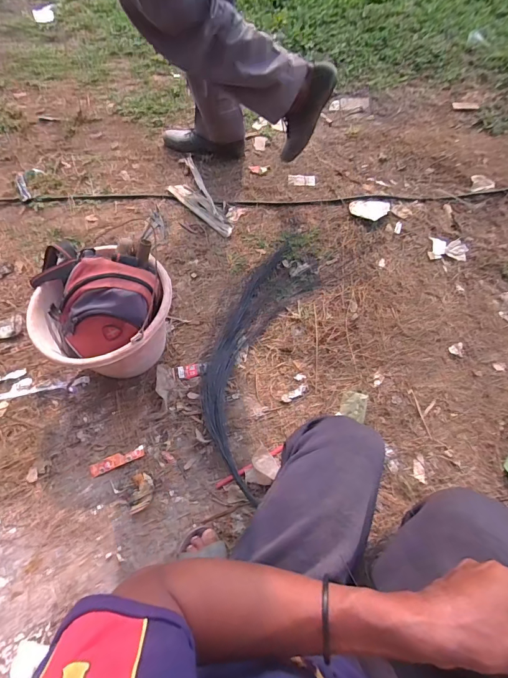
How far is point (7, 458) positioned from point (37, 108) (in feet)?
3.830

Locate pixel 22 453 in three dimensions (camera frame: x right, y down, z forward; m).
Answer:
(-0.500, 0.248, 0.789)

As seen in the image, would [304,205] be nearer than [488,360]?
No

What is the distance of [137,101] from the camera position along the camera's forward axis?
1301mm

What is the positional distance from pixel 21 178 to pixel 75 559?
1070mm

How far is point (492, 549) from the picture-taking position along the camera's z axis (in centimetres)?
37.7

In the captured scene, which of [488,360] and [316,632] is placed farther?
[488,360]

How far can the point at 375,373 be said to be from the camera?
2.812ft

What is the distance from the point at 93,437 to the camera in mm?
806

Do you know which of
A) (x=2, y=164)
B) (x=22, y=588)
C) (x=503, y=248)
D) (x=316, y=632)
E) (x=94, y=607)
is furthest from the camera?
(x=2, y=164)

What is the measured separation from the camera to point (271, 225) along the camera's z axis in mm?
1092

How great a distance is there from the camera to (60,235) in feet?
3.491

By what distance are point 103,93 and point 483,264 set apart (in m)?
1.392

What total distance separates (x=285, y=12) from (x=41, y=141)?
4.037 ft

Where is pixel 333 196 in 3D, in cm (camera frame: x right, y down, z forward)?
(24.9, -44.2, 113.4)

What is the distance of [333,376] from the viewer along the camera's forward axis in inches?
33.85

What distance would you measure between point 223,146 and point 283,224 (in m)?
0.356

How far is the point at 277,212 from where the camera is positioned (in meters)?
1.116

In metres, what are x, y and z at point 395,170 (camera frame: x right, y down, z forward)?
(0.463, -0.552, 1.197)

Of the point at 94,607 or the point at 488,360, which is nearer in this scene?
the point at 94,607

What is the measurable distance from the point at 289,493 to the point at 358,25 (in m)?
1.939

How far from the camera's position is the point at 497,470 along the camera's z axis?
0.757 meters

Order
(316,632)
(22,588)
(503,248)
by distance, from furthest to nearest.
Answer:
(503,248), (22,588), (316,632)
